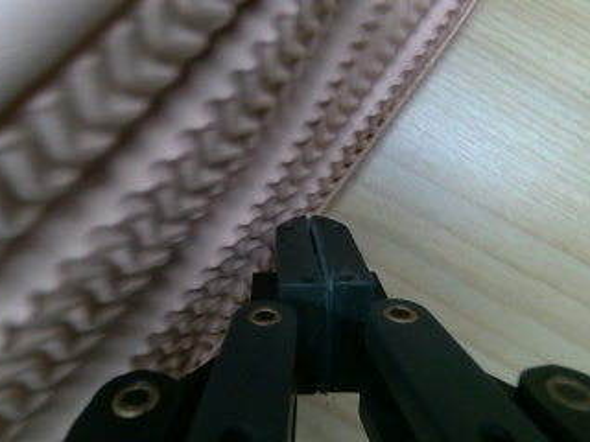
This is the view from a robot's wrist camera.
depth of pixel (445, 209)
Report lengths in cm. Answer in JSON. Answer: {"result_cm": 12.4}
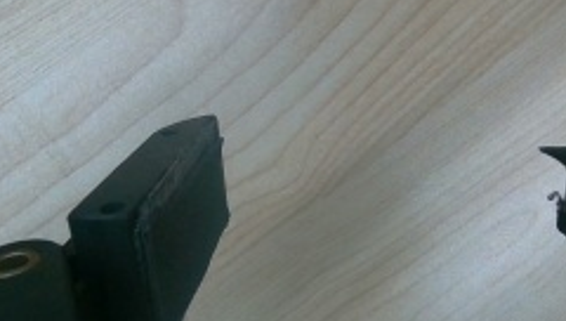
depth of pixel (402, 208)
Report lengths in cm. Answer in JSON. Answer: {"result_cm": 16.7}
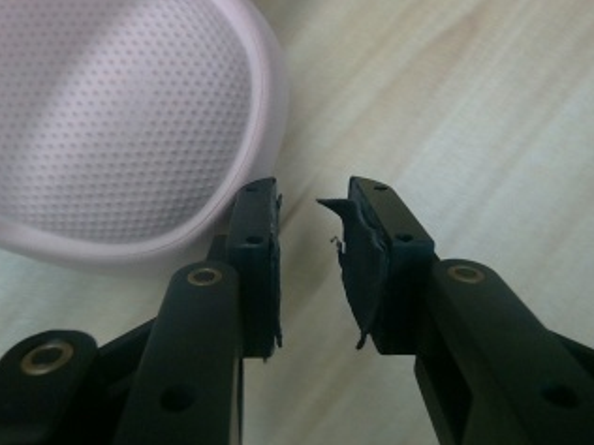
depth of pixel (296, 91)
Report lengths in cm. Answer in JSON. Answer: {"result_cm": 12.4}
